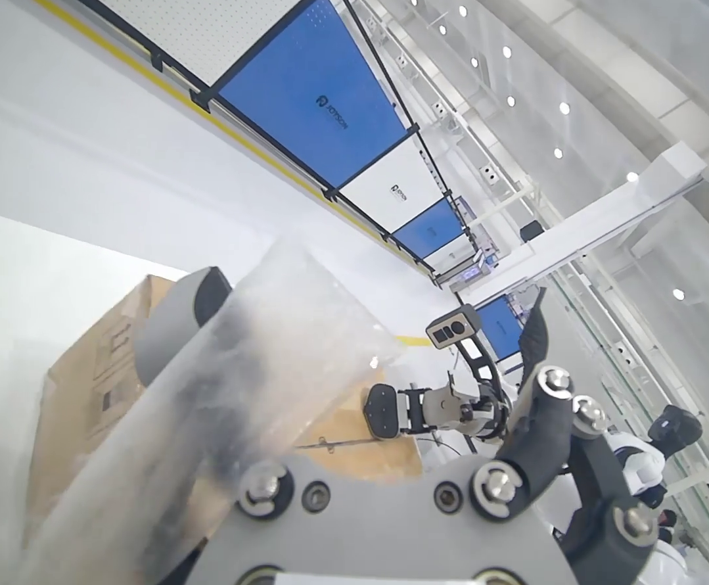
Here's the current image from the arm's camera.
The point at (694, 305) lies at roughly 21.7 ft from the camera.
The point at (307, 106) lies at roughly 7.8 ft from the camera.
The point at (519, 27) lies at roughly 24.7 ft from the camera.
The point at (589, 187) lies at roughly 24.2 ft from the camera.
